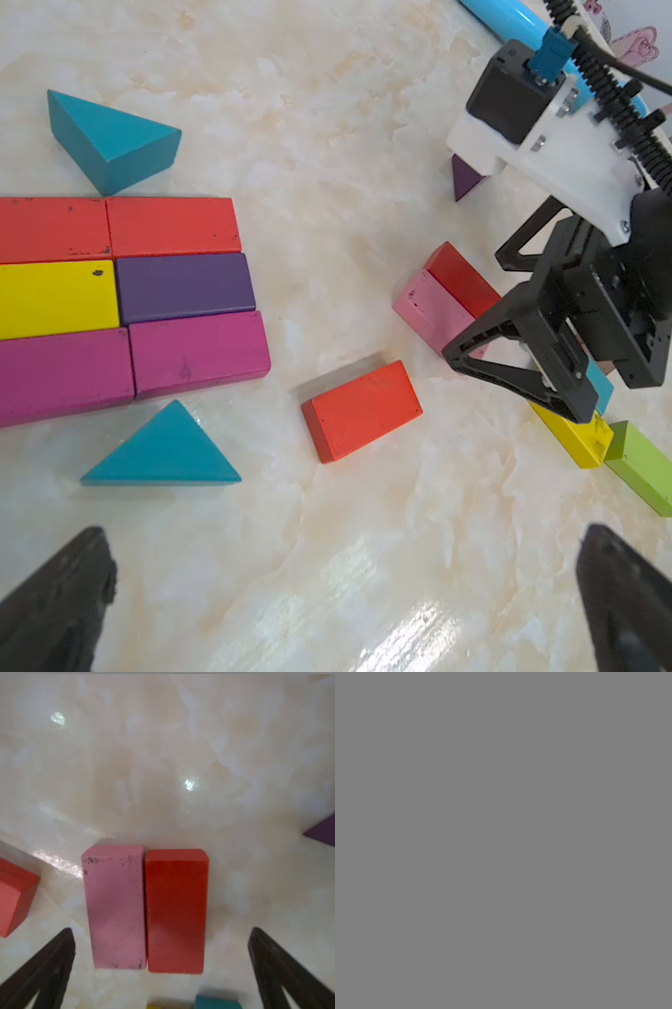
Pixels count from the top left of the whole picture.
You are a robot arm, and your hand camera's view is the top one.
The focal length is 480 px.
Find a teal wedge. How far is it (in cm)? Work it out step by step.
Location: (115, 139)
Edge pixels: (93, 184), (116, 110)
Size in the image = sqrt((116 - 93)^2 + (184 - 110)^2) = 77 px
Actual size: about 3.5 cm
Distance = focal length * actual size / size in the image = 480 * 3.5 / 77 = 21.8 cm
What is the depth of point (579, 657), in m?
0.261
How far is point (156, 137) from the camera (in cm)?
23.0
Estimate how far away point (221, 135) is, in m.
0.283
